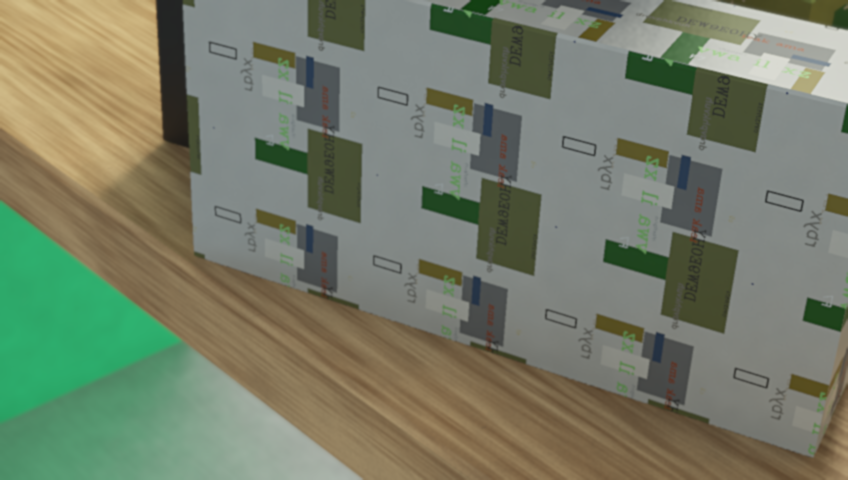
greater camera distance (the point at x=545, y=188, the point at x=170, y=22)	point at x=170, y=22
line length the point at x=39, y=190 to the point at x=285, y=15 (inches)	5.7
the point at x=442, y=96 distance to camera (inches)	15.3
Euclidean the point at x=425, y=19–the point at x=490, y=421 (inches)	4.0
the point at x=490, y=421 camera range (inches)	15.6
the point at x=39, y=190 vs the point at x=425, y=19 nearer	point at x=425, y=19
the point at x=285, y=15 camera range (inches)	15.7
the point at x=170, y=22 to the point at x=545, y=188 straight line (inches)	6.2
